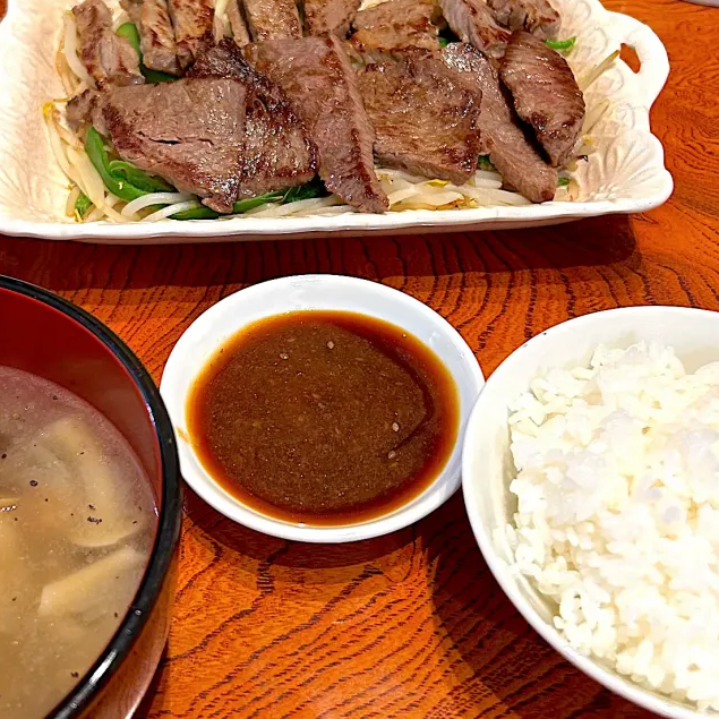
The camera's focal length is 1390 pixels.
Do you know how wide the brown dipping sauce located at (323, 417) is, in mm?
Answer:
about 84 mm
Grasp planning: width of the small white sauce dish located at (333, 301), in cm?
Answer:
about 10.2 cm
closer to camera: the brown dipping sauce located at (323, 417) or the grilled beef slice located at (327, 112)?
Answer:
the brown dipping sauce
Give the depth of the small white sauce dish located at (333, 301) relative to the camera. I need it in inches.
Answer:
about 18.4 in
